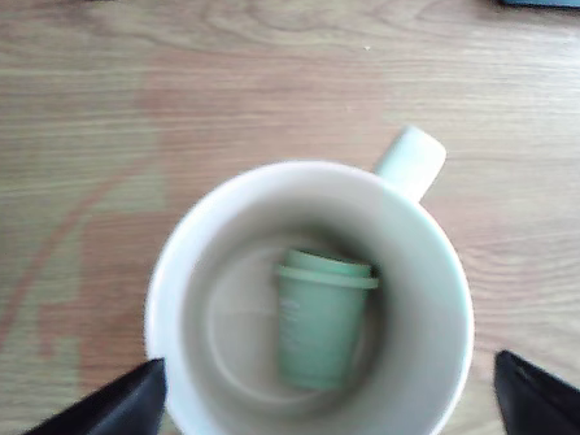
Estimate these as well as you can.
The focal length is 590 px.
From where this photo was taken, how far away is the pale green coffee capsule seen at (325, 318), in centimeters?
19.8

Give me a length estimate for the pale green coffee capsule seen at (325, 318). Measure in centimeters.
4.8

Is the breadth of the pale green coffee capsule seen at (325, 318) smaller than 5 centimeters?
yes

